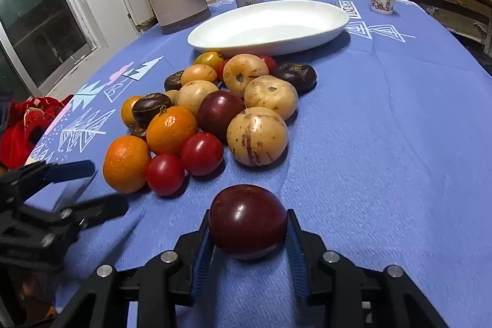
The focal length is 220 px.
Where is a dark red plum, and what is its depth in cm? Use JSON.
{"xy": [248, 220], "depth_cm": 9.3}
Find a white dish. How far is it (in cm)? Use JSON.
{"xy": [270, 23], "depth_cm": 34.4}
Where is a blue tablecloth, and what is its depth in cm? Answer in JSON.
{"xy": [394, 141], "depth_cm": 14.4}
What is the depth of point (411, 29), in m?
0.266
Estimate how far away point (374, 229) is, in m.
0.111
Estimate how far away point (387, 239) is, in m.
0.104
